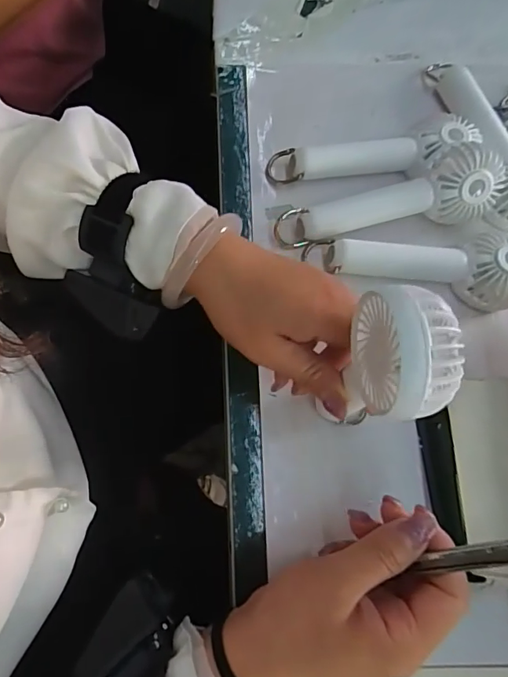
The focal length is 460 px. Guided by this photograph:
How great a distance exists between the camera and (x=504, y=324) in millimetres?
370

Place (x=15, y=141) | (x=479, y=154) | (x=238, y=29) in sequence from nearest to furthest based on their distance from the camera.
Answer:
(x=15, y=141), (x=479, y=154), (x=238, y=29)

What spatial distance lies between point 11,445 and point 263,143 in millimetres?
295

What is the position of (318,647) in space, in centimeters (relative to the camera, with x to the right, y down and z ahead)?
(2.8, 14.6, 22.7)

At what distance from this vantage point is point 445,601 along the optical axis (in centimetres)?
23.8

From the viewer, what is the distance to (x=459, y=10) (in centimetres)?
44.1

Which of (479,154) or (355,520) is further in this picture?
(479,154)

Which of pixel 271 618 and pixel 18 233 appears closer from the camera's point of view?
pixel 271 618

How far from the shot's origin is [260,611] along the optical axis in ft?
0.793

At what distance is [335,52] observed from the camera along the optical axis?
0.414 m

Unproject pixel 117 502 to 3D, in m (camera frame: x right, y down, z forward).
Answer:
(-0.162, 0.188, 0.513)

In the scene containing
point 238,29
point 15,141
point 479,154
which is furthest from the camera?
point 238,29

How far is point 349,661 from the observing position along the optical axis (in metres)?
0.228

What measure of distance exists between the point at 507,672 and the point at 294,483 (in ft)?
0.538

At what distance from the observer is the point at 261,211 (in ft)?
1.194

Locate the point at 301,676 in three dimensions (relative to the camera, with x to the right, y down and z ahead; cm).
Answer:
(2.0, 16.4, 23.2)

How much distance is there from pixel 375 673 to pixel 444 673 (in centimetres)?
10.1

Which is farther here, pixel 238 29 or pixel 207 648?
pixel 238 29

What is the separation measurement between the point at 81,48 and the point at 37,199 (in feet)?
1.087

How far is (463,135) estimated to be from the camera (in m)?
0.371

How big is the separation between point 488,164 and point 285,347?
0.214m

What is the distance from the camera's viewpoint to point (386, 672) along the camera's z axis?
23.0 cm

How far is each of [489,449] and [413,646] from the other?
0.130 metres
